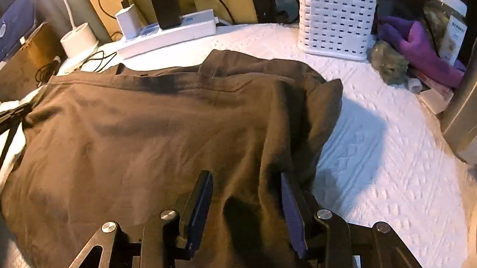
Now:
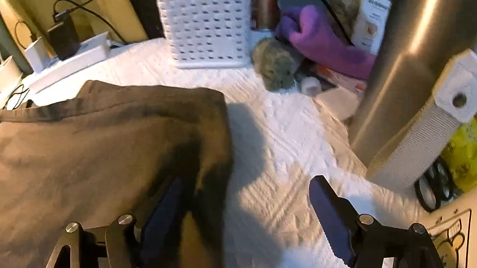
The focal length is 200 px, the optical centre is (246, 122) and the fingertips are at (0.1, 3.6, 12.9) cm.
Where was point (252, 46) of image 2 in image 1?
[370, 46]
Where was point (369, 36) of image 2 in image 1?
[450, 51]
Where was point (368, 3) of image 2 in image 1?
[452, 26]
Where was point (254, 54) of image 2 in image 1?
[373, 52]
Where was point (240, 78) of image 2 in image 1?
[363, 70]
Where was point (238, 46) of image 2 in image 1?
[362, 44]
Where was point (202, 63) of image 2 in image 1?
[330, 52]
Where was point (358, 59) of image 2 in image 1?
[446, 70]
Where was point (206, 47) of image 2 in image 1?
[337, 39]
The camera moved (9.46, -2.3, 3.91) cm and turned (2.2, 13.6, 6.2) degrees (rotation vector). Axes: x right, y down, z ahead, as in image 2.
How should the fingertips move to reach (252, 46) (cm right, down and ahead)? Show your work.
Same point in image 1: (370, 46)
Lens distortion: too large to triangulate
Estimated depth ≈ 22.3 cm
Right of the camera ≈ 0.7 cm
Down from the camera ≈ -8.8 cm
Offset = (right, down, depth) - fingertips = (0.7, -8.8, 22.3) - (0.1, 3.6, 12.9) = (0.6, -12.4, 9.4) cm
Between the fingers? no
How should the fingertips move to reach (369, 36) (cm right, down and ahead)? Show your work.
Same point in image 1: (450, 51)
Lens distortion: too large to triangulate
Estimated depth ≈ 19.1 cm
Right of the camera ≈ 14.8 cm
Down from the camera ≈ -10.4 cm
Offset = (right, down, depth) - fingertips = (14.8, -10.4, 19.1) - (0.1, 3.6, 12.9) = (14.7, -14.0, 6.2) cm
Between the fingers? no
